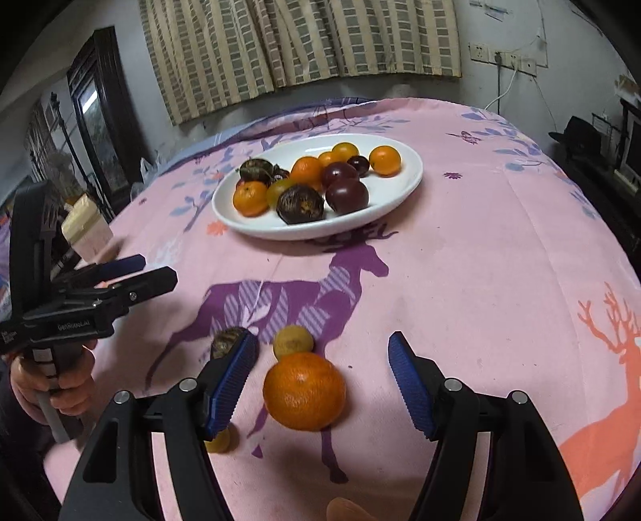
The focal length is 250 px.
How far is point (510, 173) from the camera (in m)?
0.239
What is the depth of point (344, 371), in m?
0.143
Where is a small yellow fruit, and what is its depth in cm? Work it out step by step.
Pixel: (292, 339)
Opposite edges: (273, 346), (311, 335)
Span in the image = sqrt((311 - 273)^2 + (346 - 335)^2) = 40 px
Physical span: about 2.4 cm
Depth = focal length * physical span / span in the image = 250 * 2.4 / 40 = 15.0 cm
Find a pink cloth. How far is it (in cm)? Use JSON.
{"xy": [488, 268], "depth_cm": 16.4}
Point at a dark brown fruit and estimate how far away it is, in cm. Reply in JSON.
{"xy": [299, 205], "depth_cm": 21.4}
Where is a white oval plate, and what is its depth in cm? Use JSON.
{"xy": [275, 229], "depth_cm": 19.5}
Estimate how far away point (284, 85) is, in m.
0.771
